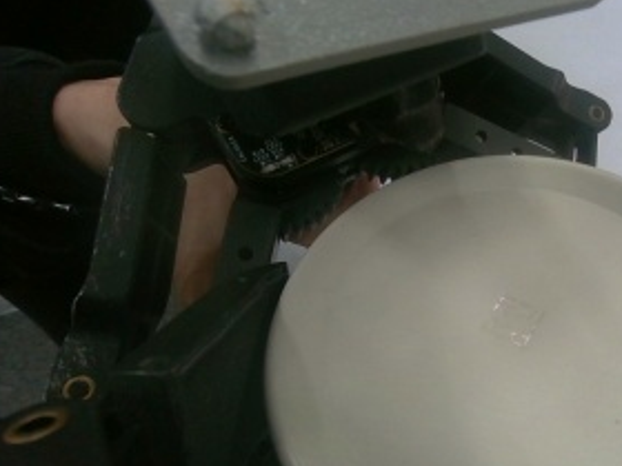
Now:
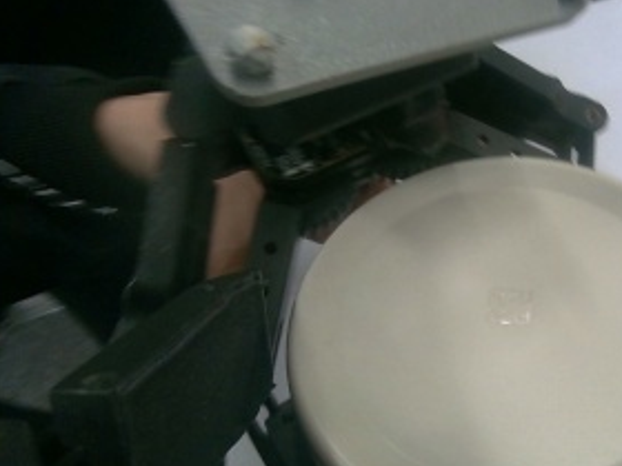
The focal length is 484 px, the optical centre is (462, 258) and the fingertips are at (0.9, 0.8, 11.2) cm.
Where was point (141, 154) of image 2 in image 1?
[98, 145]
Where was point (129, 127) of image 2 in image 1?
[87, 115]
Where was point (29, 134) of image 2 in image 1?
out of view
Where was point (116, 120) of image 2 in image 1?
[73, 108]
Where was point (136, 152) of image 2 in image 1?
[93, 142]
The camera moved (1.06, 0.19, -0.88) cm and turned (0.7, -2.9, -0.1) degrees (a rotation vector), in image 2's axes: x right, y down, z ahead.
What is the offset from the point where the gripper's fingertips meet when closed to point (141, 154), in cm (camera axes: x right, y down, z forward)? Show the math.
In image 1: (98, 145)
Lens distortion: small
Without the rotation = (98, 145) rotated by (-0.7, 2.9, 0.1) degrees = (136, 155)
Shift in x = 136 - 141 = -5 px, too small to triangulate
Depth by eye: about 18.6 cm
Right of the camera: about -12.5 cm
Down from the camera: about -4.1 cm
From the fingertips = (right, down, depth) - fingertips = (-12.5, -4.1, 18.6) - (0.9, 0.8, 11.2) = (-13.4, -4.9, 7.4) cm
Would closing now pinch that exact spot? no
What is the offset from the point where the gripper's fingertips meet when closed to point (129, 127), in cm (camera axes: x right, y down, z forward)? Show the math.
In image 1: (87, 115)
Lens distortion: too large to triangulate
Depth by eye: about 18.6 cm
Right of the camera = (x - centre x) * depth / focal length = (129 - 462) * 18.6 / 484 = -12.8 cm
Down from the camera = (y - centre y) * depth / focal length = (127 - 258) * 18.6 / 484 = -5.0 cm
From the fingertips = (right, down, depth) - fingertips = (-12.8, -5.0, 18.6) - (0.9, 0.8, 11.2) = (-13.7, -5.8, 7.4) cm
Would closing now pinch that exact spot? no
